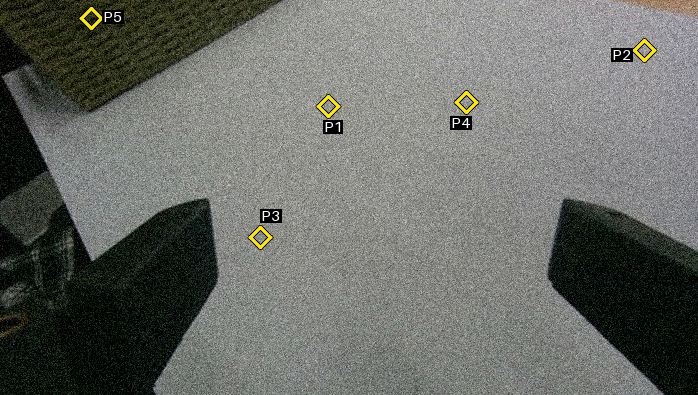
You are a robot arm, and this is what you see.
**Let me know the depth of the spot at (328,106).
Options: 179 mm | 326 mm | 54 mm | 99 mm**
326 mm

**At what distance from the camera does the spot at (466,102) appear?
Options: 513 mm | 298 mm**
298 mm

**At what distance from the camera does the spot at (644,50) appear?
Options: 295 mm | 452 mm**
295 mm

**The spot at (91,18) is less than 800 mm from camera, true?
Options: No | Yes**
Yes

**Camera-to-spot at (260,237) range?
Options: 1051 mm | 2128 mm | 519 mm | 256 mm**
256 mm

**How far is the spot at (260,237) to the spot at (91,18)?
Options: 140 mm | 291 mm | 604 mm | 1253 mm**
291 mm

